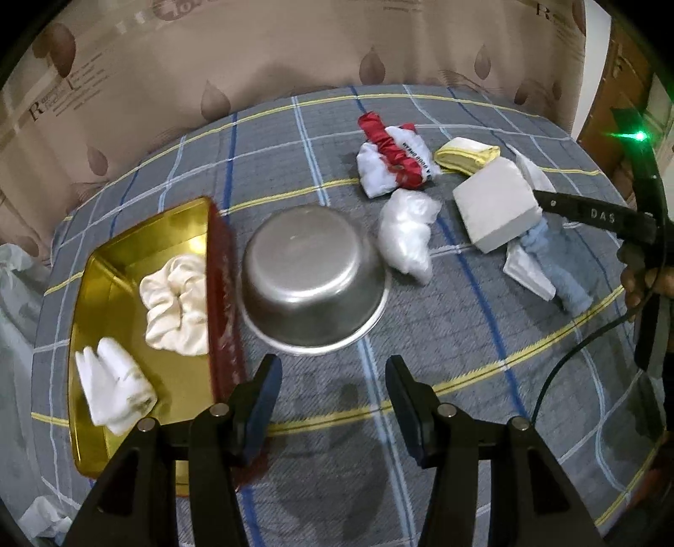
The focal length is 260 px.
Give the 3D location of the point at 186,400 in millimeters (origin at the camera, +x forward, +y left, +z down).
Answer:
(171, 118, 89)

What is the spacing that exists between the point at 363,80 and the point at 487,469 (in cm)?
57.4

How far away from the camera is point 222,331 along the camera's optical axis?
0.161m

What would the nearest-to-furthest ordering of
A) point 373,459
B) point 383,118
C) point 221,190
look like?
1. point 373,459
2. point 221,190
3. point 383,118

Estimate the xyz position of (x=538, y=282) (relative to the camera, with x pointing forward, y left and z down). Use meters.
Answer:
(0.179, -0.185, -0.007)

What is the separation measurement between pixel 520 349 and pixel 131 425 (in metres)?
0.328

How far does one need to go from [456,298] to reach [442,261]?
0.116 feet

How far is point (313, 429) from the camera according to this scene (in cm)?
15.7

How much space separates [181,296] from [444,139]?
377 mm

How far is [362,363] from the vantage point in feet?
0.582

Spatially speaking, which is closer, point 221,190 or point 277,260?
point 277,260

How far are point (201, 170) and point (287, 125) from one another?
5.71 inches

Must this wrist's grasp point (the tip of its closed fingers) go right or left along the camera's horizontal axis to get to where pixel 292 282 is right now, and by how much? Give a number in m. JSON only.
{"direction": "left", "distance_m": 0.025}

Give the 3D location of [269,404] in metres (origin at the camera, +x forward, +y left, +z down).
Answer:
(0.095, 0.025, 0.046)

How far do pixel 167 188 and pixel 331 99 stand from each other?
0.299 metres

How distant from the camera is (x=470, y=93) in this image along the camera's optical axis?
1.246 ft

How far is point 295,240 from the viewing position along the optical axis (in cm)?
17.9

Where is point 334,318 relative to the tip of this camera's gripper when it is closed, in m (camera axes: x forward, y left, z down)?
(0.043, -0.001, -0.016)

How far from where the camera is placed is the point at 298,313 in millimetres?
166

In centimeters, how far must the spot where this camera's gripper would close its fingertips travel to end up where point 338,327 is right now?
5.0

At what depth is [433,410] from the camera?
3.00 inches

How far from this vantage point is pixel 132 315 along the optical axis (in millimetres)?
209

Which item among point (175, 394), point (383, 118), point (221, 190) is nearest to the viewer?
point (175, 394)

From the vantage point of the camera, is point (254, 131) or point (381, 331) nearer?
point (381, 331)

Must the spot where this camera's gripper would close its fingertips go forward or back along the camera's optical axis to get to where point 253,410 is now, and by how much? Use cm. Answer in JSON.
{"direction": "back", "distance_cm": 5.2}

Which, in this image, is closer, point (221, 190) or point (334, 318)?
point (334, 318)

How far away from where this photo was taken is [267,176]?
0.279 m
